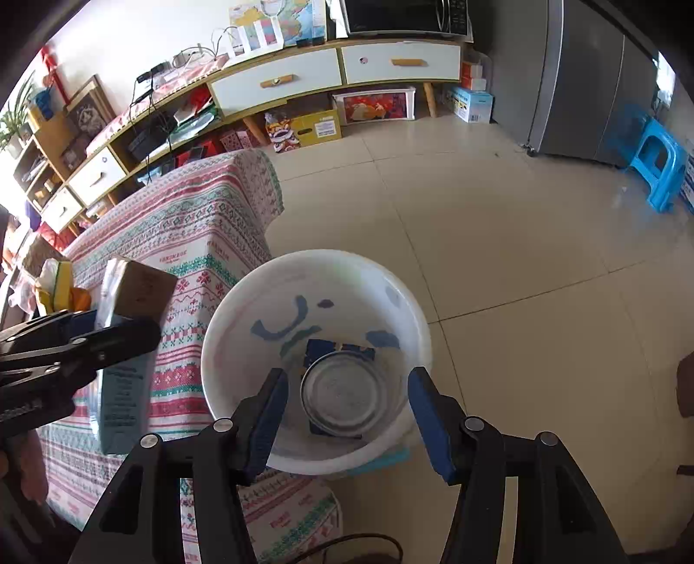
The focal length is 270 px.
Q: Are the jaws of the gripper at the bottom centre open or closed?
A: The gripper's jaws are open.
Q: I want to know how far point (272, 458) is from the camera. Roughly is fine.
A: 160 mm
Q: Say the depth of point (566, 385). Roughly is fine.
A: 410 mm
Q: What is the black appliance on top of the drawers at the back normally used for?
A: Heating food
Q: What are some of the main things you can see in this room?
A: A basin, patterned tablecloth, drawers, microwave, fridge and blue stool
Q: How much distance separates the camera from the spot at pixel (243, 321)? Roughly is fine.
A: 252 mm
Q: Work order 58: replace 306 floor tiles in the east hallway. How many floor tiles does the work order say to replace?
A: 306 floor tiles
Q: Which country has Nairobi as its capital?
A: Kenya
Q: Compute the depth of the low cabinet at pixel (304, 78) in camera coordinates. Roughly is fine.
A: 706 mm
